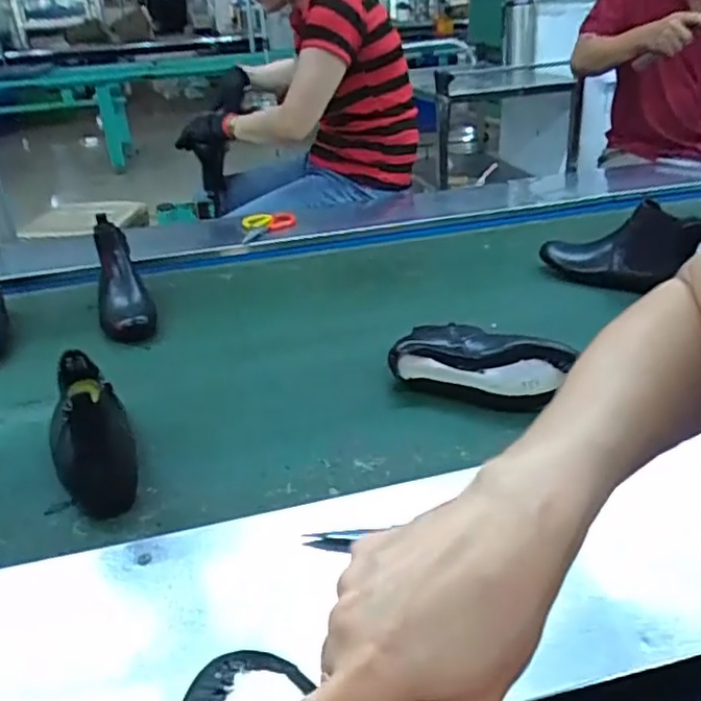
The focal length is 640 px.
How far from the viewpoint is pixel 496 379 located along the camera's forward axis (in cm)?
75.3

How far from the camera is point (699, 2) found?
1.76 meters

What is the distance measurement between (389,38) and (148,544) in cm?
119.3

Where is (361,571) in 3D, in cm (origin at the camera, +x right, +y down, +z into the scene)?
(0.4, 8.9, 25.8)

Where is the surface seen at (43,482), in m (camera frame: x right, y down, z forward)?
(-0.329, 0.141, 0.690)

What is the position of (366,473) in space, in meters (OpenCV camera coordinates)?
(0.017, 0.129, 0.676)

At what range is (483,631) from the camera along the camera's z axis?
0.744 ft

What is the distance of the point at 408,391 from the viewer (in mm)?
811

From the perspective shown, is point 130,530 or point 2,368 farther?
point 2,368

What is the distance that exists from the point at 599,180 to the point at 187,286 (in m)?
1.08

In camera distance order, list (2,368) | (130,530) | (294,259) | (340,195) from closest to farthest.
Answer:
(130,530) → (2,368) → (294,259) → (340,195)

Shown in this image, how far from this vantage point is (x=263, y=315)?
1.07 meters

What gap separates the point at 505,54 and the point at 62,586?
209.3 centimetres

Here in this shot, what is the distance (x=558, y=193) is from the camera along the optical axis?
1.72m

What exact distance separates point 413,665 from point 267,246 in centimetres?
111.3

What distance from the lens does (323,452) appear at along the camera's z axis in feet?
2.32

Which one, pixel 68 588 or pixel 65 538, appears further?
pixel 65 538

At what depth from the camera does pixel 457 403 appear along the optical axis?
774mm

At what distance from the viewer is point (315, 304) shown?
1.10m

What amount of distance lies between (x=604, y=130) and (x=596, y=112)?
0.08 meters

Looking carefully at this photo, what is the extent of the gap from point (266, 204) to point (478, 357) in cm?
86.4

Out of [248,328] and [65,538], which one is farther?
[248,328]

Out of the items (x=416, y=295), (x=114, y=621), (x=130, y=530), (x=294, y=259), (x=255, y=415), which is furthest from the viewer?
(x=294, y=259)
